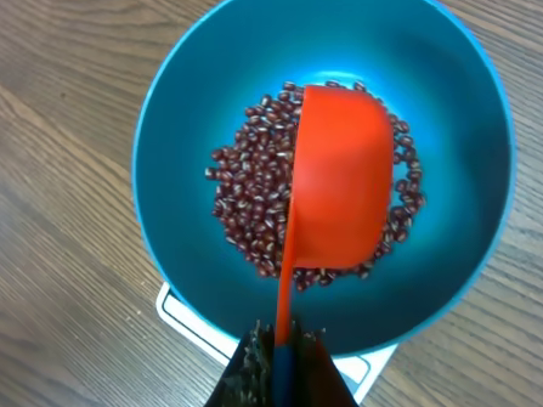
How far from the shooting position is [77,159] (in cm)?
33.3

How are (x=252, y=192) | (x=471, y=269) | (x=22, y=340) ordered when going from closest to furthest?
(x=471, y=269)
(x=252, y=192)
(x=22, y=340)

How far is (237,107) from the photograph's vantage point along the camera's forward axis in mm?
233

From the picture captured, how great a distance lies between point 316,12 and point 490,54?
126mm

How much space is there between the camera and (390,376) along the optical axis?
0.817ft

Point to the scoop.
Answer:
(340,171)

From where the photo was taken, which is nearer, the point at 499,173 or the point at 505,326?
the point at 499,173

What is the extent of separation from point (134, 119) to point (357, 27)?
0.647ft

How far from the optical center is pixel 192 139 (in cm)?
22.1

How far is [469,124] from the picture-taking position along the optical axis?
17.1 centimetres

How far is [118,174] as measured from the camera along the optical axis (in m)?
0.320

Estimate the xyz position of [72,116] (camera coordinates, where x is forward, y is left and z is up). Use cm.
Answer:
(33.6, 16.5, 7.3)

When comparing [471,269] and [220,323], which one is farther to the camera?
[220,323]

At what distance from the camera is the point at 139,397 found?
1.000ft

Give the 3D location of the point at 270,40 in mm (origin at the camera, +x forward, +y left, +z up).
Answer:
(208, 0, 86)

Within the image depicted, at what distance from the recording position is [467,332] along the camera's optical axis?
0.775ft

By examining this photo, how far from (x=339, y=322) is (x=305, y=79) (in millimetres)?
137

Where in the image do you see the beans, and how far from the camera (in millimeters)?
(248, 197), 228 millimeters

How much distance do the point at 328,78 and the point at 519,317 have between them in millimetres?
183
